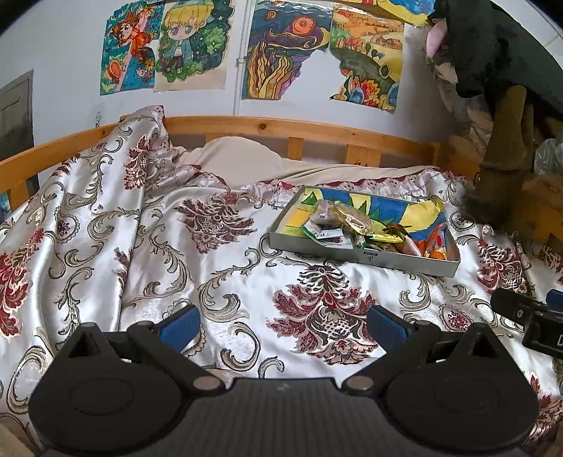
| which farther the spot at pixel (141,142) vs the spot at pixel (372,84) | spot at pixel (372,84) |
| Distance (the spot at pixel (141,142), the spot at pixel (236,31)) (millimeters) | 491 |
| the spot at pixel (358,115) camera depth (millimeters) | 772 |
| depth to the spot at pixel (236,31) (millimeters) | 618 |
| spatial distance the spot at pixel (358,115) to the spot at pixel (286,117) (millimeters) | 240 |
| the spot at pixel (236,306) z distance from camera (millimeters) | 328 |
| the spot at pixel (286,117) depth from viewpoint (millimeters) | 776 |
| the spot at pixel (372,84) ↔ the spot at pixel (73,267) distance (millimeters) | 924 |
